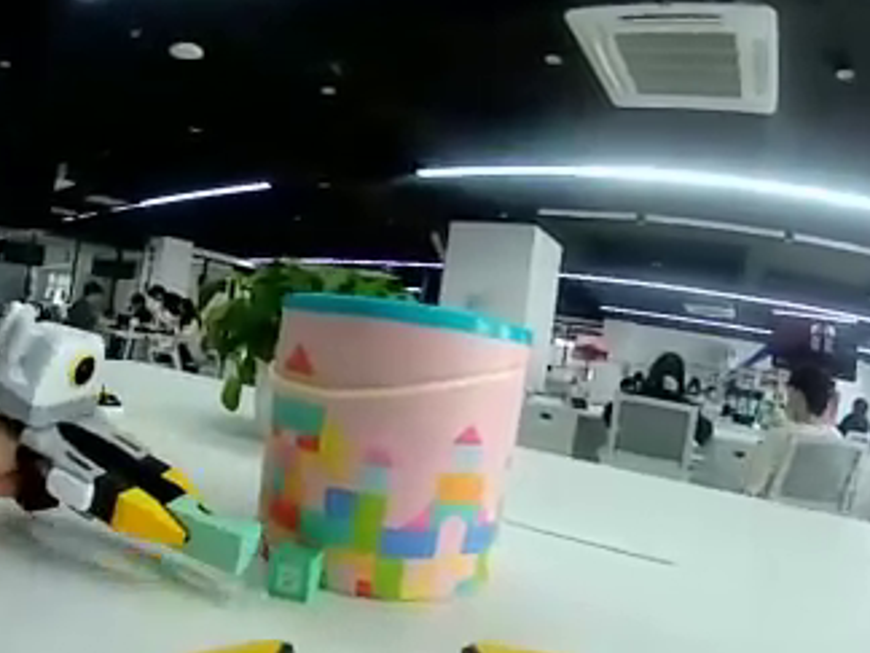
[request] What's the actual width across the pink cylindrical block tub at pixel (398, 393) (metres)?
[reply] About 0.173m across.
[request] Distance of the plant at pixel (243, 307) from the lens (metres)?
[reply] Approximately 0.847m.
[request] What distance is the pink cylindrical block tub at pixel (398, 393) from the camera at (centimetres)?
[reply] It's 36.1cm away.
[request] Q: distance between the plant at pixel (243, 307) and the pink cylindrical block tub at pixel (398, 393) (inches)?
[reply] That's roughly 21.3in.
